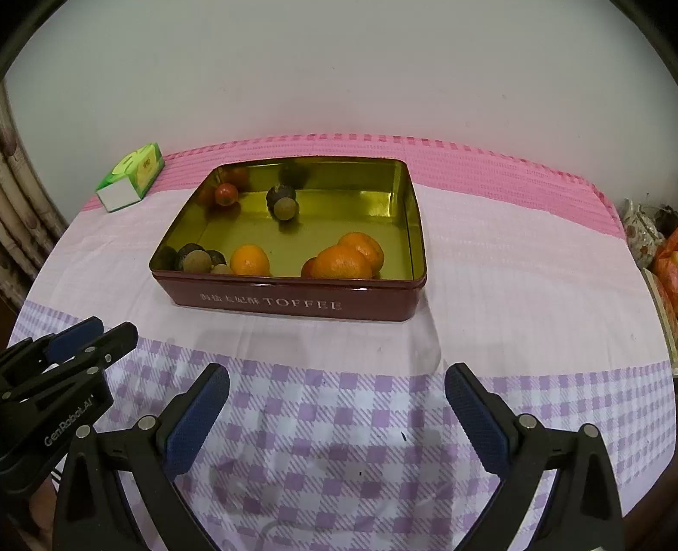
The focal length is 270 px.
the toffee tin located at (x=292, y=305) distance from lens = 20 cm
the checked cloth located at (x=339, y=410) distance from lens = 17 cm
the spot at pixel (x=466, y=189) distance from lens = 33 cm
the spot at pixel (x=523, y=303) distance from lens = 21 cm
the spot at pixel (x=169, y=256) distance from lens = 22 cm
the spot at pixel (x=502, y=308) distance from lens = 21 cm
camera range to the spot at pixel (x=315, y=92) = 37 cm
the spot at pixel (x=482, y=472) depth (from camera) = 12 cm
